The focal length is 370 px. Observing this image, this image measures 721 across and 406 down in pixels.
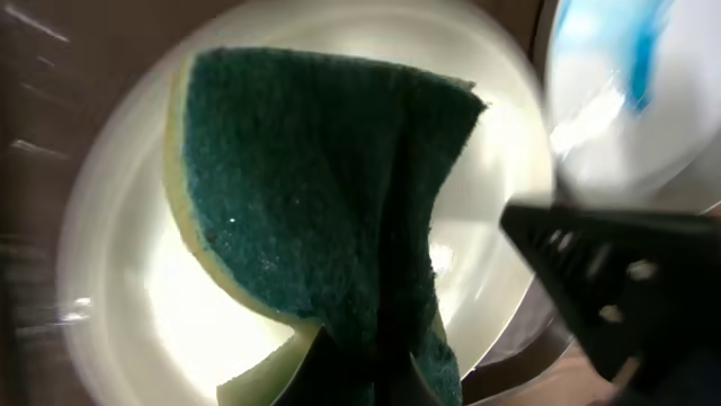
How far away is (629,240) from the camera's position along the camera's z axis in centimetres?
13.3

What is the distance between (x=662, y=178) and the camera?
0.241m

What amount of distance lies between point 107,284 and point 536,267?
17.2cm

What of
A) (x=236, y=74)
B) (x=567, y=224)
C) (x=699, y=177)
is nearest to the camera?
(x=236, y=74)

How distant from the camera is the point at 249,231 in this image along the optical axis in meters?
0.085

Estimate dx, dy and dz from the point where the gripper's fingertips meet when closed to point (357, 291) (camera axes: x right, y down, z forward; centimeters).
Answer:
(0.0, -1.4, -1.1)

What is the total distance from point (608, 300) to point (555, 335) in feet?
0.427

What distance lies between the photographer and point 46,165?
0.102 meters

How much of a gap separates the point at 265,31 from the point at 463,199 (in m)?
0.109

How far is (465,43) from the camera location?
5.68 inches

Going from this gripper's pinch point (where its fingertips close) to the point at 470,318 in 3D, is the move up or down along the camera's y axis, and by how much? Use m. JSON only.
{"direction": "down", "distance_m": 0.028}

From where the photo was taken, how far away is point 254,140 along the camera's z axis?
82mm

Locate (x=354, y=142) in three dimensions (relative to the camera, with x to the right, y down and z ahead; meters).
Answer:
(-0.002, -0.014, 0.084)

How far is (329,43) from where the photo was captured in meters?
0.124

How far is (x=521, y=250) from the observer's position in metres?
0.176

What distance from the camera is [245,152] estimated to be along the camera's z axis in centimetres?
8.3

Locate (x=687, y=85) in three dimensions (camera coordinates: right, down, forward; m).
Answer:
(0.195, -0.071, 0.216)

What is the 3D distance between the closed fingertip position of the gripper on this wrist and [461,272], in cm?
10.5

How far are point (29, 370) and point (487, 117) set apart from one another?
192 mm

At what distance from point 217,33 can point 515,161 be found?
0.455 feet

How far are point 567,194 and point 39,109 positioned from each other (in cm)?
23.0

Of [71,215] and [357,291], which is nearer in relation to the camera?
[357,291]

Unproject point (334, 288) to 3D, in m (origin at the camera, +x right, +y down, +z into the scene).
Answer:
(-0.006, 0.019, 0.084)

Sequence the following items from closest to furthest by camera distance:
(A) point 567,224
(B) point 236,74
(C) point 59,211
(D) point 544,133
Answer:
(B) point 236,74 → (C) point 59,211 → (A) point 567,224 → (D) point 544,133

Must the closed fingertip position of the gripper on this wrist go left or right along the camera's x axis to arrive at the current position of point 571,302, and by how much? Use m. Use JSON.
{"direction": "right", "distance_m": 0.089}

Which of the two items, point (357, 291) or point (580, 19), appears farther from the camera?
point (580, 19)

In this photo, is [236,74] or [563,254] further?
[563,254]
